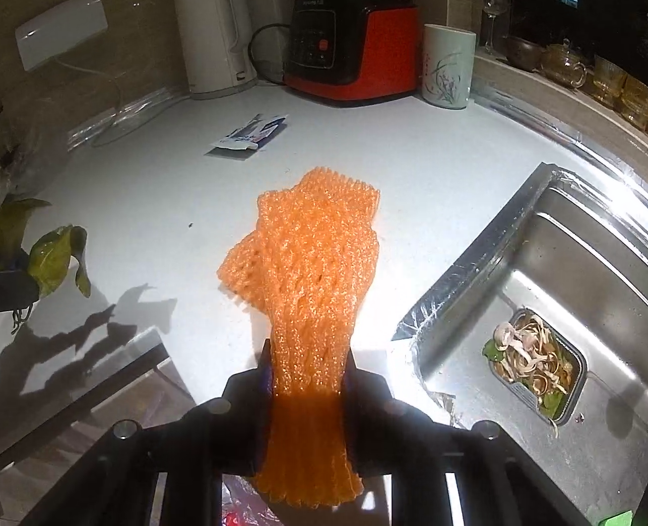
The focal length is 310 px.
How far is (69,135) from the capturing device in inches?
17.49

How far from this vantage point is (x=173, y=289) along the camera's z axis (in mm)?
217

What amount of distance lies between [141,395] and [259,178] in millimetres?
232

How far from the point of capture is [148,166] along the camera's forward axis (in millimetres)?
356

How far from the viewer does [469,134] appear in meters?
0.376

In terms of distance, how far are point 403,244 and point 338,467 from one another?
0.613 ft

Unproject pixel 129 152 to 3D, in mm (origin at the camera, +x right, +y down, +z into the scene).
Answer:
(-306, -179, 401)

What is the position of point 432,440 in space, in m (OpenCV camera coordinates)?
(0.027, 0.043, 0.064)

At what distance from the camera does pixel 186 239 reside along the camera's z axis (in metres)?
0.253

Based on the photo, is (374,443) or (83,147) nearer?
(374,443)

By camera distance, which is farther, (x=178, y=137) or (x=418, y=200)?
(x=178, y=137)

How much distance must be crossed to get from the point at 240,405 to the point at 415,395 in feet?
0.388

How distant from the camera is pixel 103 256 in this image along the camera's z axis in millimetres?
246

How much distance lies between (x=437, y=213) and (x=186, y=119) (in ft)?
1.454

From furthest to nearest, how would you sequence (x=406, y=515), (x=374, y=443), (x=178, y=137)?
(x=178, y=137) > (x=374, y=443) > (x=406, y=515)

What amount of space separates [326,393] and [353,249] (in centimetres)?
5.9

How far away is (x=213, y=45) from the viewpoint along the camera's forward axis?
450 millimetres

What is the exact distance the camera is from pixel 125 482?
0.044 m

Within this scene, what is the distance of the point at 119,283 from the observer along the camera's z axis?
0.223 meters

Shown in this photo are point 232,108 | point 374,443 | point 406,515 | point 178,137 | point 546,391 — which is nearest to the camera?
point 406,515

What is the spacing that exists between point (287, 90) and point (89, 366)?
1.760ft

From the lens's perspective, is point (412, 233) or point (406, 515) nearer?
point (406, 515)

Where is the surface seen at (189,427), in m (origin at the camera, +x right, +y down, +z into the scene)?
(-0.034, 0.042, 0.066)
